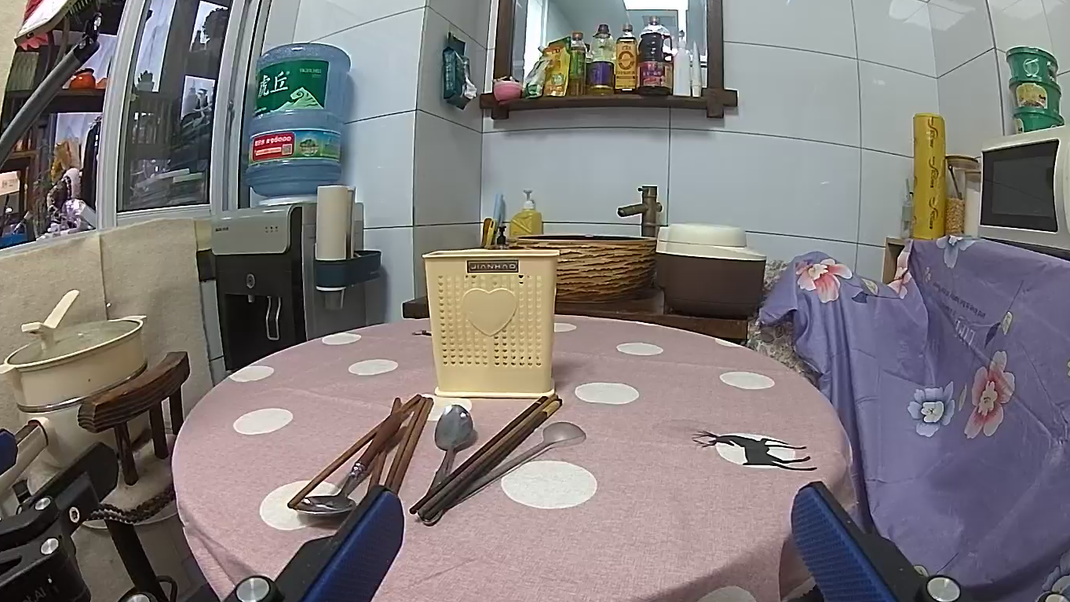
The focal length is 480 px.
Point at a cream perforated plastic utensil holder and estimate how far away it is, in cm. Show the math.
Position in the image: (491, 301)
Edge pixels: (430, 322), (552, 324)
Apparent span = √((552 - 430)² + (324 - 322)²) = 122 px
True span ≈ 13.1 cm
Distance from the camera = focal length × true span / apparent span = 480 × 13.1 / 122 = 51.5 cm
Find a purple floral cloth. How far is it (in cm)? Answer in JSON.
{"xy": [962, 411], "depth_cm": 72.7}
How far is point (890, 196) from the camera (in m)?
1.223
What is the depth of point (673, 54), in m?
1.166
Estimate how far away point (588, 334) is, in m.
0.806
